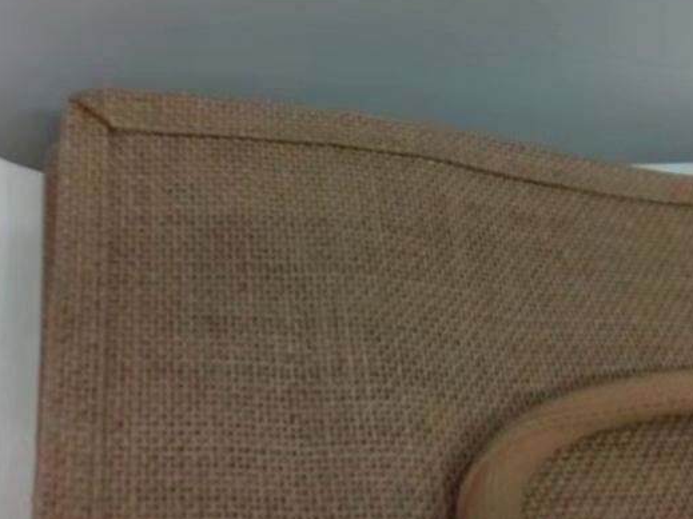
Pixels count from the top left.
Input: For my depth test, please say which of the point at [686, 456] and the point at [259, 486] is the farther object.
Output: The point at [686, 456]
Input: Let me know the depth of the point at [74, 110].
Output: 235 millimetres
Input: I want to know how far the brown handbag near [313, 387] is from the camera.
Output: 212 millimetres
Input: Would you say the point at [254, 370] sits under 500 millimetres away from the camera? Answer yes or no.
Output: Yes
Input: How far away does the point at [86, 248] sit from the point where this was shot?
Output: 215 millimetres
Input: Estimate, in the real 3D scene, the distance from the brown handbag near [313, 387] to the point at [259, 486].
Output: 29 millimetres
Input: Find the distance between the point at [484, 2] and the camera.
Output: 260 millimetres
